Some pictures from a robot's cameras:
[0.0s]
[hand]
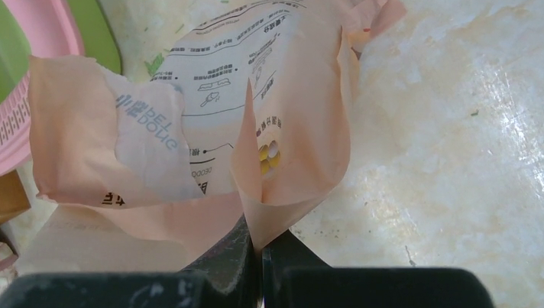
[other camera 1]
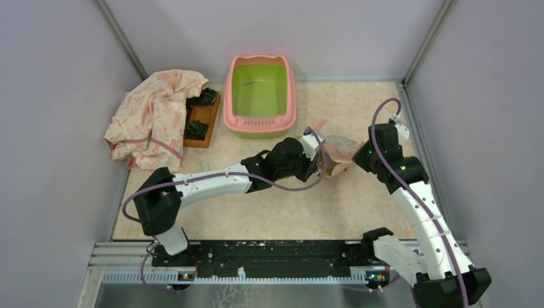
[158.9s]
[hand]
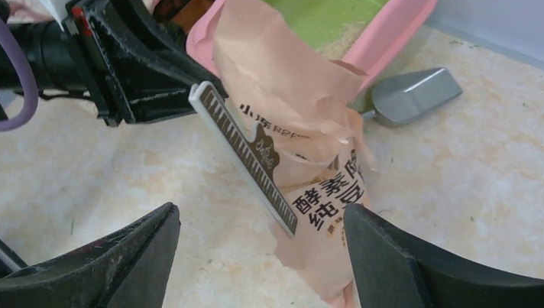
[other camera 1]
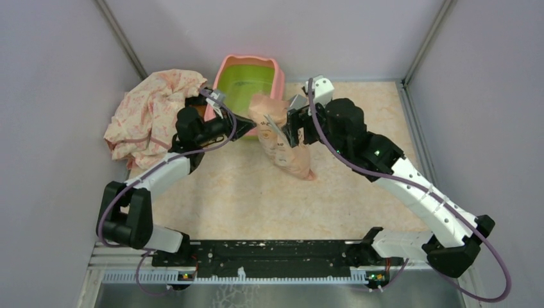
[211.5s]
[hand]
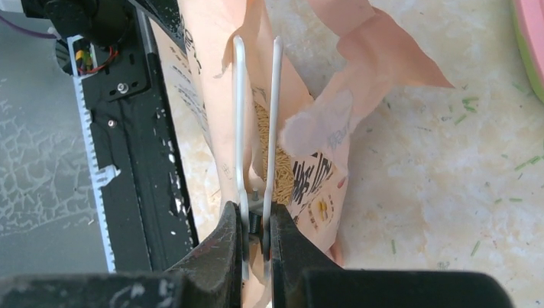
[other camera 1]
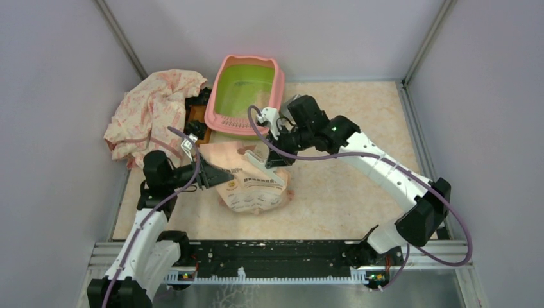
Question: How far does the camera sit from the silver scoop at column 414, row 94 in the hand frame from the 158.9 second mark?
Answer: 52.5 cm, roughly.

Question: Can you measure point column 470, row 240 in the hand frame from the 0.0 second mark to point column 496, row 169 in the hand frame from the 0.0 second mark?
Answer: roughly 6.6 cm

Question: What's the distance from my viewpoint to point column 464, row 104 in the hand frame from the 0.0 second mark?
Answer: Around 27.6 cm.

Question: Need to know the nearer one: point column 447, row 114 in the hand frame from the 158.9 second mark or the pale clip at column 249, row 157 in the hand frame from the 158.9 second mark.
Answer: Should be the pale clip at column 249, row 157 in the hand frame from the 158.9 second mark.

